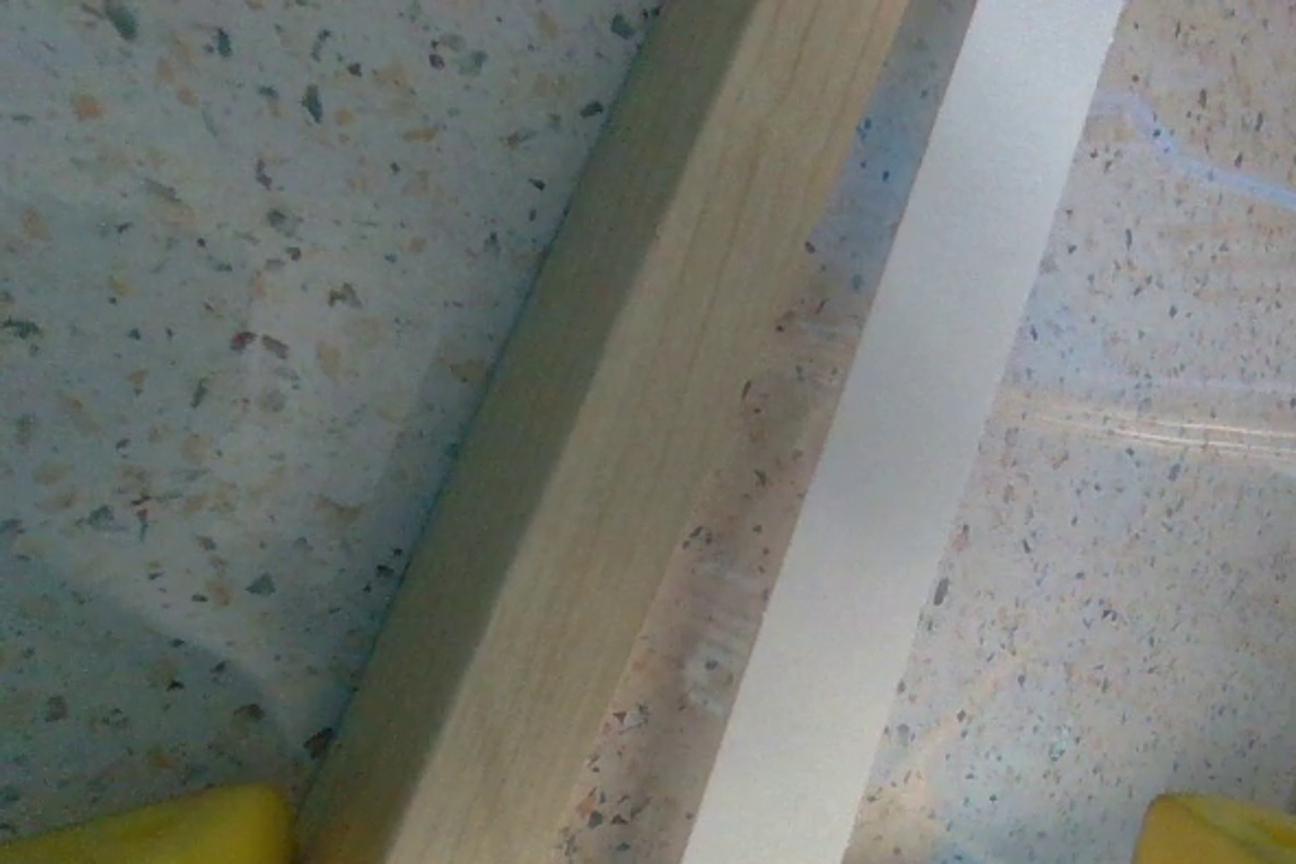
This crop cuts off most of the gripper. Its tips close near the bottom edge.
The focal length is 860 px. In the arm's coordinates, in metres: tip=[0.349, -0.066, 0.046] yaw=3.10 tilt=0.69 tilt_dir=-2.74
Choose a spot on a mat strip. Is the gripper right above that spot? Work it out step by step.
Mat strip: at (898, 526)
Spot straight below the gripper: (564, 726)
Error right in the image ≈ 0.054 m
Error up in the image ≈ 0.024 m
Image right, in the arm's axes = (cos(yaw), sin(yaw)) = (cos(3.10), sin(3.10)) = (-0.999, 0.042)
Image up, in the arm's axes = (-sin(yaw), cos(yaw)) = (-0.042, -0.999)
Move = error right * image right + error up * image up = 0.054 * (-0.999, 0.042) + 0.024 * (-0.042, -0.999) = (-0.055, -0.022) m
New position = tip + move = (0.349, -0.066) + (-0.055, -0.022) = (0.294, -0.088) m
Distance to move = sqrt((-0.055)^2 + (-0.022)^2) = 0.059 m
Lined up (within 0.02 m)? 0.059 >= 0.02, so no
